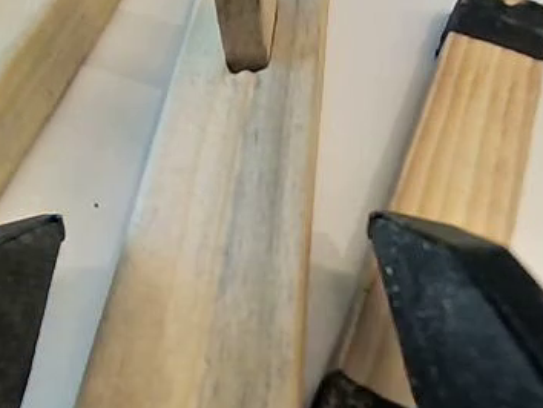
Input: Tell me the distance between the camera and pixel x=49, y=92. (in millimeters)
Output: Roughly 133 mm from the viewpoint.
Input: Tell me the distance between the camera and the black-tipped leg located at x=471, y=157. (in millimeters)
Output: Roughly 122 mm from the viewpoint.
Input: Tell me the distance between the camera and pixel x=371, y=103. (in millimeters)
Output: Roughly 141 mm from the viewpoint.
Input: Tell me the distance between the camera and pixel x=218, y=310. (in millimeters)
Output: Roughly 91 mm from the viewpoint.
Input: Tell me the distance between the camera and pixel x=20, y=302. (in millimeters)
Output: Roughly 76 mm from the viewpoint.
Input: Tell me the distance between the camera and pixel x=117, y=128. (in millimeters)
Output: Roughly 139 mm from the viewpoint.
Input: Compute the depth of pixel x=36, y=267 in camera coordinates. (in millimeters)
Output: I'd estimate 81 mm.
Input: Estimate the camera's range to pixel x=391, y=293. (in millimeters)
Output: Roughly 92 mm from the viewpoint.
